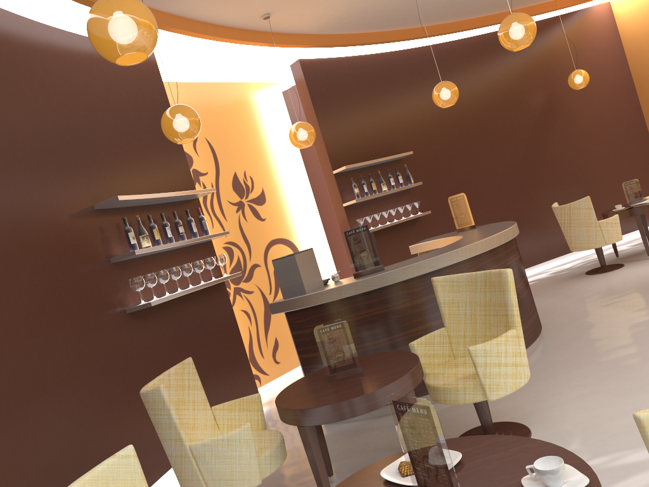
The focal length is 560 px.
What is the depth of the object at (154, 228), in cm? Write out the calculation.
Endpoints: (148, 214), (158, 246)
Actual size ≈ 28.7 cm
Apparent size = sqrt((158 - 148)^2 + (246 - 214)^2) = 34 px
Distance = focal length * actual size / apparent size = 560 * 28.7 / 34 = 472.7 cm
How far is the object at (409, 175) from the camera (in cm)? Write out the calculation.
Endpoints: (405, 164), (411, 184)
Actual size ≈ 29.7 cm
Apparent size = sqrt((411 - 405)^2 + (184 - 164)^2) = 21 px
Distance = focal length * actual size / apparent size = 560 * 29.7 / 21 = 792.0 cm
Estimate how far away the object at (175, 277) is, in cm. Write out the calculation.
Endpoints: (170, 268), (181, 290)
Actual size ≈ 21.6 cm
Apparent size = sqrt((181 - 170)^2 + (290 - 268)^2) = 25 px
Distance = focal length * actual size / apparent size = 560 * 21.6 / 25 = 483.8 cm
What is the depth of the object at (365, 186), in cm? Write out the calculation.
Endpoints: (361, 175), (367, 196)
Actual size ≈ 29.3 cm
Apparent size = sqrt((367 - 361)^2 + (196 - 175)^2) = 22 px
Distance = focal length * actual size / apparent size = 560 * 29.3 / 22 = 745.8 cm
